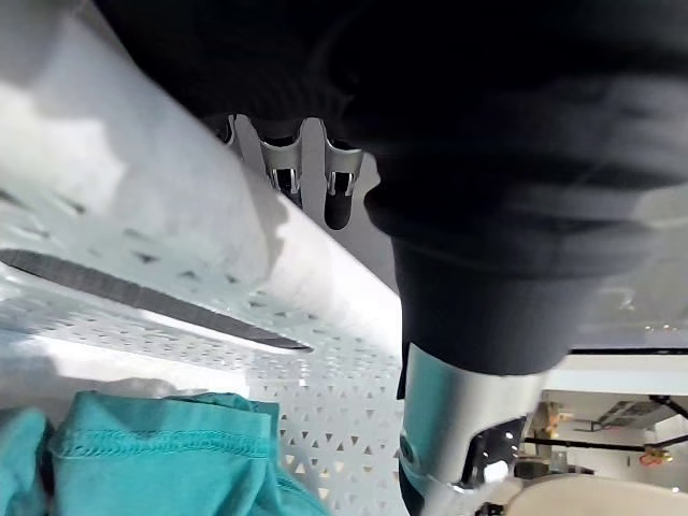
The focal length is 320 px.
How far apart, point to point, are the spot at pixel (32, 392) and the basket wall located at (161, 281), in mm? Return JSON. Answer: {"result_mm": 149}
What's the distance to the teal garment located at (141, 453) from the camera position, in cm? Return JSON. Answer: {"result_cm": 14.7}
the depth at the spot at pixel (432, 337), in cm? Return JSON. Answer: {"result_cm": 7.1}
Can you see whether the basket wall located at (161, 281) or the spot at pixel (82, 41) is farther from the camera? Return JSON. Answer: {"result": "basket wall located at (161, 281)"}
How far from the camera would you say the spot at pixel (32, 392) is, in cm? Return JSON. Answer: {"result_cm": 16.4}
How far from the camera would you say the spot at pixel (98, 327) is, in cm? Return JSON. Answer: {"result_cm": 15.6}
